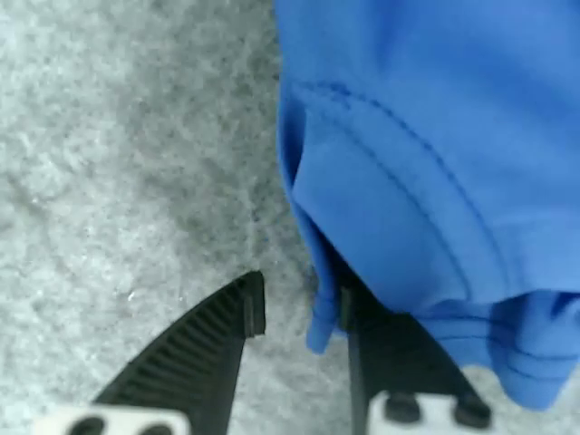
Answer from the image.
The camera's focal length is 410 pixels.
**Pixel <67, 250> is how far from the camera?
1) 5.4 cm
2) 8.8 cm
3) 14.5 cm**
3)

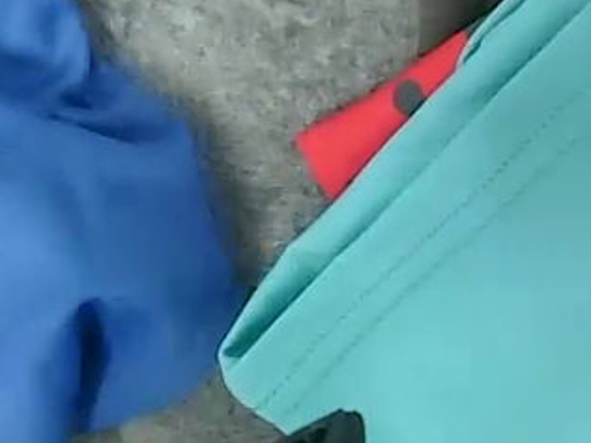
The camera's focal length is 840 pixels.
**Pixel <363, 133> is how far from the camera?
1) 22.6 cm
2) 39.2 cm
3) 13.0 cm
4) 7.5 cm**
1)

